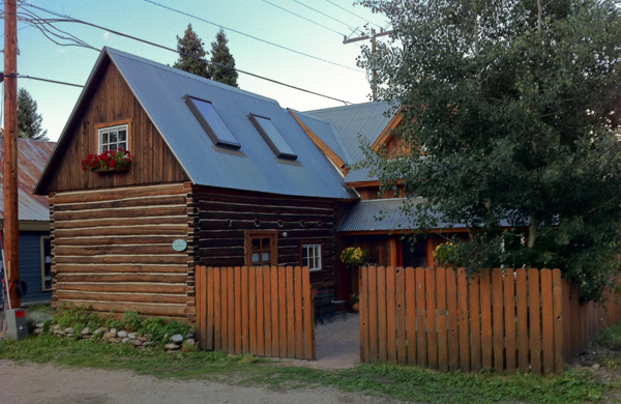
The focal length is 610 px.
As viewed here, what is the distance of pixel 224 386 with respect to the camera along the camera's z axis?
974 cm

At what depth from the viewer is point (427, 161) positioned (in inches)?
441

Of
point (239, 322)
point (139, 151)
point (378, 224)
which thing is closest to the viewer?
point (239, 322)

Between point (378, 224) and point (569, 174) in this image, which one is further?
point (378, 224)

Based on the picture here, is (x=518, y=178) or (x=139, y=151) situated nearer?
(x=518, y=178)

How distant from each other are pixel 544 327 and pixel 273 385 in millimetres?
4340

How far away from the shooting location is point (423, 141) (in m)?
10.7

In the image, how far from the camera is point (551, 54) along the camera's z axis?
33.4 feet

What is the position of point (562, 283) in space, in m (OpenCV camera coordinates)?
(4.11, 1.32, 9.94)

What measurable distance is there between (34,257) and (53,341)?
7713 mm

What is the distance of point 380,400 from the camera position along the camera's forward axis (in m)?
8.66

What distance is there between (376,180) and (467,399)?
11.7m

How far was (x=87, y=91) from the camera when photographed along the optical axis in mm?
15938

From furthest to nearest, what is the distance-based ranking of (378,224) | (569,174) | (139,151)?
(378,224), (139,151), (569,174)

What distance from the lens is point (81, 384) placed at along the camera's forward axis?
406 inches

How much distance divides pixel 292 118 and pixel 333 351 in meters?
11.6

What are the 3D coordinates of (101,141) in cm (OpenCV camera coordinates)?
(-548, -159, 1600)

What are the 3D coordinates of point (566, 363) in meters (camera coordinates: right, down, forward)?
(4.23, 2.66, 10.05)

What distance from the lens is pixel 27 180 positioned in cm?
2252

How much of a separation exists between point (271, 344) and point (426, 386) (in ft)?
12.7

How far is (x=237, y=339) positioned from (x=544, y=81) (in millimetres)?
7643

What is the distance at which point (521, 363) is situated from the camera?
380 inches

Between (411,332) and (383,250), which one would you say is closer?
(411,332)
